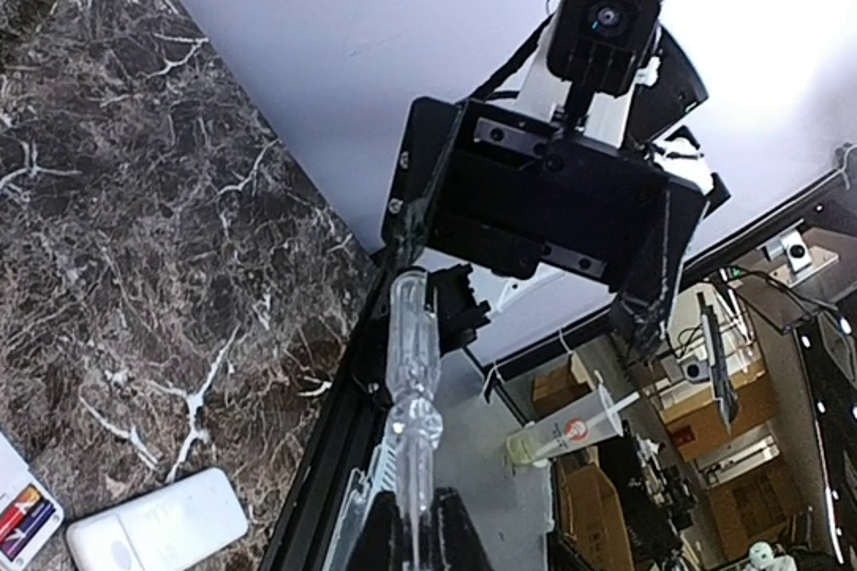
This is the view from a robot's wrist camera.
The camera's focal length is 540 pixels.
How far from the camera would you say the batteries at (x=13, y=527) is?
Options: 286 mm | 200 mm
200 mm
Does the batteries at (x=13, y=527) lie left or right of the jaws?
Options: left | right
left
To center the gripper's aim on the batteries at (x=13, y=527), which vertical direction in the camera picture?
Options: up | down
down
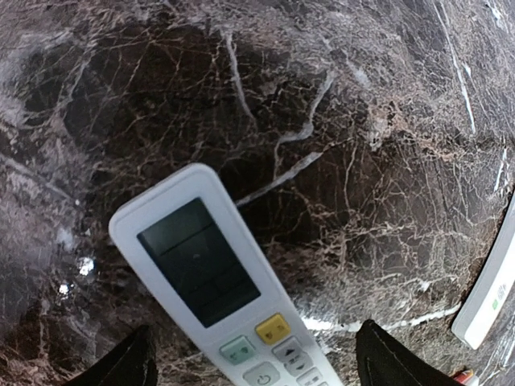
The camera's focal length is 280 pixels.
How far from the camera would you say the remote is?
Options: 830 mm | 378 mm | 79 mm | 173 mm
79 mm
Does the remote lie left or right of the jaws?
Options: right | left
left
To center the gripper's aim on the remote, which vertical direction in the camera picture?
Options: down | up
up
